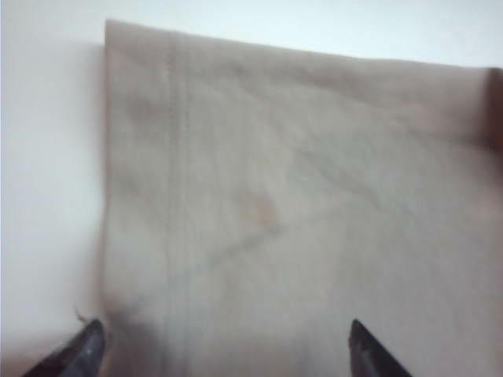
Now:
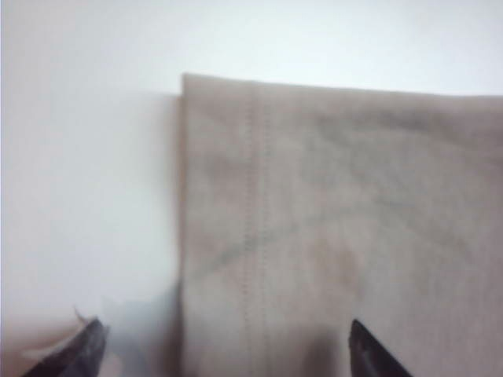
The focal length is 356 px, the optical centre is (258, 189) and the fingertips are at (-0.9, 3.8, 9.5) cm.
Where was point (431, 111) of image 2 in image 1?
[342, 72]
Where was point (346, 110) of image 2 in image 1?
[263, 64]
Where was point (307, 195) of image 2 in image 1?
[228, 142]
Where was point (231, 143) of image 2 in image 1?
[153, 87]
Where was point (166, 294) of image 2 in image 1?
[90, 233]
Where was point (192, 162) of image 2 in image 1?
[115, 104]
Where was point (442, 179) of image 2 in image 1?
[353, 134]
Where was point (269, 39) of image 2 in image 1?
out of view
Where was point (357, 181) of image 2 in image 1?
[275, 132]
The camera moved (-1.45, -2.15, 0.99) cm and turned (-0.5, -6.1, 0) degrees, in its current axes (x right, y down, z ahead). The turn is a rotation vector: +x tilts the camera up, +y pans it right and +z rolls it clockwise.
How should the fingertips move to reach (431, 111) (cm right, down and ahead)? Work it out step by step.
In image 1: (342, 72)
Lens distortion: small
Corrected for the turn = (342, 72) rotated by (0.5, 6.1, 0) degrees = (384, 65)
Disparity in x = 384 - 431 = -47 px
Pixels from centre = 384 - 258 = 126 px
Depth = (focal length * move right - pixels from centre * move ahead) / disparity = (356 * (-1.45) - 126 * 0.99) / (-47) = (-516.2 - 124.74) / (-47) = -640.94 / (-47) = 13.6 cm
Right of the camera = (x - centre x) * depth / focal length = (431 - 258) * 13.6 / 356 = 6.6 cm
Down from the camera = (y - centre y) * depth / focal length = (111 - 189) * 13.6 / 356 = -3.0 cm
Offset = (right, down, depth) - fingertips = (6.6, -3.0, 13.6) - (-0.9, 3.8, 9.5) = (7.5, -6.8, 4.1) cm
Between the fingers? no
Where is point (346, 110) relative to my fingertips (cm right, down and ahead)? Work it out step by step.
In image 1: (263, 64)
Lens distortion: small
Corrected for the turn = (263, 64) rotated by (0.5, 6.1, 0) degrees = (301, 60)
Disparity in y = 60 - 110 = -50 px
Pixels from centre = 60 - 189 = -129 px
Depth = (focal length * move down - pixels from centre * move ahead) / disparity = (356 * (-2.15) - (-129) * 0.99) / (-50) = (-765.4 - (-127.71)) / (-50) = -637.69 / (-50) = 12.8 cm
Right of the camera = (x - centre x) * depth / focal length = (346 - 258) * 12.8 / 356 = 3.2 cm
Down from the camera = (y - centre y) * depth / focal length = (110 - 189) * 12.8 / 356 = -2.8 cm
Offset = (right, down, depth) - fingertips = (3.2, -2.8, 12.8) - (-0.9, 3.8, 9.5) = (4.1, -6.6, 3.3) cm
Between the fingers? no
